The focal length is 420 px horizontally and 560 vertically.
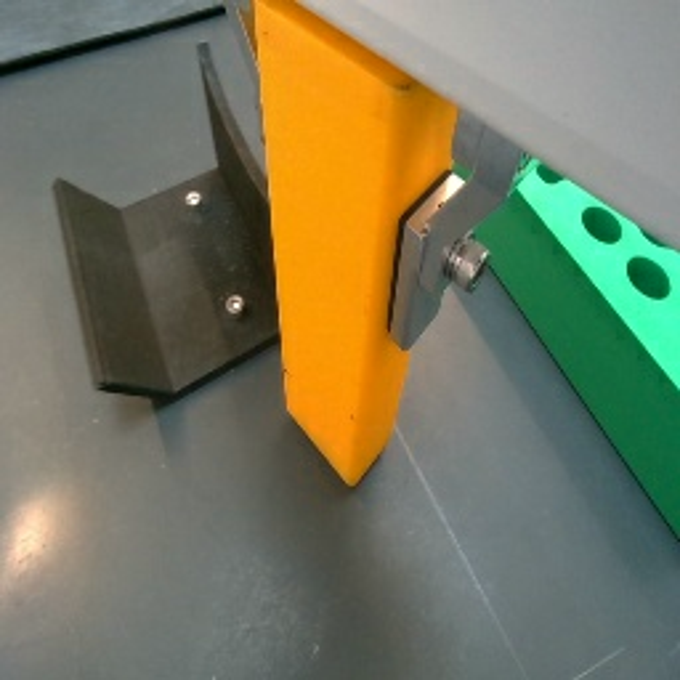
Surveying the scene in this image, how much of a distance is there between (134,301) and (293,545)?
0.450 ft

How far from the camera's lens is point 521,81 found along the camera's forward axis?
0.063m

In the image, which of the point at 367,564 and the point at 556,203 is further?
the point at 556,203

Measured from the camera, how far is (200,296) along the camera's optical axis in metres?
0.249

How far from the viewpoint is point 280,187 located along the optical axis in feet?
0.454

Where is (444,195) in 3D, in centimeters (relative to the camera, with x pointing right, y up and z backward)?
(3.2, 3.1, -11.9)

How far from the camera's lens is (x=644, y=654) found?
0.183 metres

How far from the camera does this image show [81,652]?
0.579 ft

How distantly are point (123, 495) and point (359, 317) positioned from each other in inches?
5.72

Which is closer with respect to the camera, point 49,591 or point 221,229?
point 49,591

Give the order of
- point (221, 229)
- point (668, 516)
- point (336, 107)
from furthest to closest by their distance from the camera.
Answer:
point (221, 229), point (668, 516), point (336, 107)

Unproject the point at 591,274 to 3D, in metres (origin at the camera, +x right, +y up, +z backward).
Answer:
(0.132, 0.025, -0.210)

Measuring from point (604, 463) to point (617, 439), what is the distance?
12mm

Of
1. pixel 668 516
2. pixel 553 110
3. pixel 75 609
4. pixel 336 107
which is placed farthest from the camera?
pixel 668 516

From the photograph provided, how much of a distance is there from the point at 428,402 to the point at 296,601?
10.5 centimetres

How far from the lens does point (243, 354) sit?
0.767 ft

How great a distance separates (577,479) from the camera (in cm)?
21.6

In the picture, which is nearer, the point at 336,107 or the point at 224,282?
the point at 336,107

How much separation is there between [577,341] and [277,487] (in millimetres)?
173

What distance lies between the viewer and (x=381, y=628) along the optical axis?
184 millimetres

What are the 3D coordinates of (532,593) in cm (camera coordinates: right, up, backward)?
(9.4, -8.9, -19.2)

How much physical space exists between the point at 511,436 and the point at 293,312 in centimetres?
13.5

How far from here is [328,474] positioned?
0.213m
